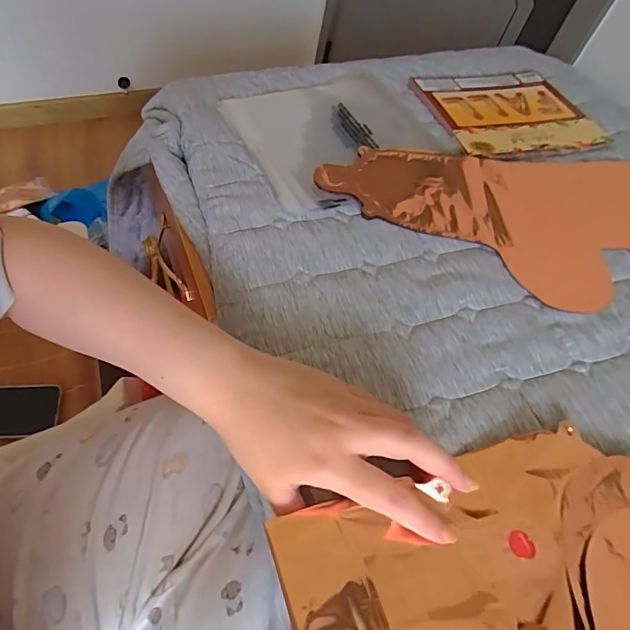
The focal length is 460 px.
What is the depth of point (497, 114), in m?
0.59
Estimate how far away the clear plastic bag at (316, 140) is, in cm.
53.8
